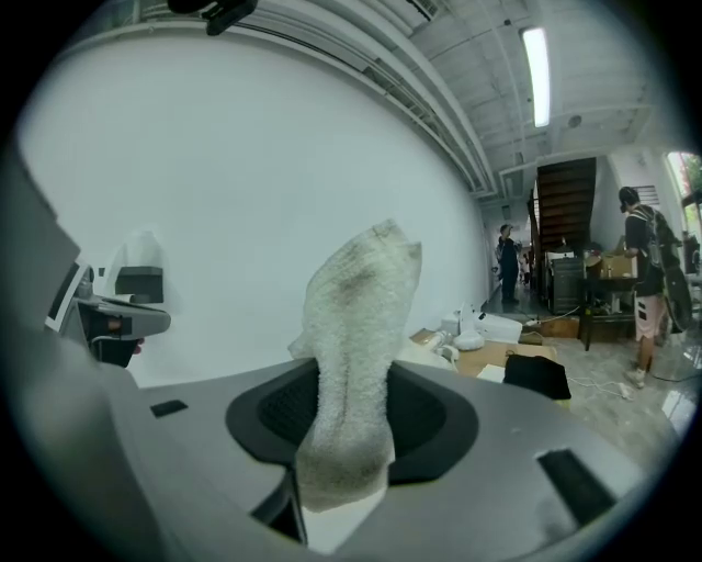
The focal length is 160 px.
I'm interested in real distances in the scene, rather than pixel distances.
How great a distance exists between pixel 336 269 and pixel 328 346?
48mm

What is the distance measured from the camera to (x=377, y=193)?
0.910m

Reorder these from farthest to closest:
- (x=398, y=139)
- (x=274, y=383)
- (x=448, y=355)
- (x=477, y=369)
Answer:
1. (x=398, y=139)
2. (x=448, y=355)
3. (x=477, y=369)
4. (x=274, y=383)

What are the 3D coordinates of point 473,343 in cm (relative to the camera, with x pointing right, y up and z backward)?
(67.2, -36.8, -75.7)

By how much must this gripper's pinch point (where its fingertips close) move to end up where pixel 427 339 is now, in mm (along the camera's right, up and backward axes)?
(458, -325, -796)

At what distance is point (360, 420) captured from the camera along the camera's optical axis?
81 mm

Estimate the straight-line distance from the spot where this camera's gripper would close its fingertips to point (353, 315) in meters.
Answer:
0.032

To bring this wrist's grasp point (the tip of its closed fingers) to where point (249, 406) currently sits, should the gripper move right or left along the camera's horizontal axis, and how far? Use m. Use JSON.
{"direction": "left", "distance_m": 0.031}

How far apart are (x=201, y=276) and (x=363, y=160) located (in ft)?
3.193

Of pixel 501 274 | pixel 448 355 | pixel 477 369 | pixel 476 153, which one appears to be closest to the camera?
pixel 477 369

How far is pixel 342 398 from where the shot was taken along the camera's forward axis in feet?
0.285

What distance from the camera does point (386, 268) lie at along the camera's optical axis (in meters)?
0.101

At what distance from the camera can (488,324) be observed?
58.03 inches

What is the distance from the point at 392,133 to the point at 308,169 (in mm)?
987

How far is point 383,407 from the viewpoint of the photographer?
0.084 meters

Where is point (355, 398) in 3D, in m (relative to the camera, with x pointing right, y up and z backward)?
(0.003, -0.072, -0.085)

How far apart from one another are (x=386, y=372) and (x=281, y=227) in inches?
23.71

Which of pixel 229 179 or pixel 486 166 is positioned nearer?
pixel 229 179

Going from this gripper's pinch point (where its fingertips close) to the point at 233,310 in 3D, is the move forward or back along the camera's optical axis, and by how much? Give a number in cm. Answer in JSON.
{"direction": "forward", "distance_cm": 34.8}

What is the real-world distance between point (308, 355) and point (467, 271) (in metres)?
2.525

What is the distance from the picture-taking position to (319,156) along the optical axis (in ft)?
2.216

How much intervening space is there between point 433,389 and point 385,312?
48mm

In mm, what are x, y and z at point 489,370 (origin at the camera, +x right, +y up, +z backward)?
(608, -414, -543)

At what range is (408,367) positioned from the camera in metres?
0.083

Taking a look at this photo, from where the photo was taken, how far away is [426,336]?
1.009 metres

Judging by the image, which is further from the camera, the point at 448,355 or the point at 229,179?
the point at 448,355
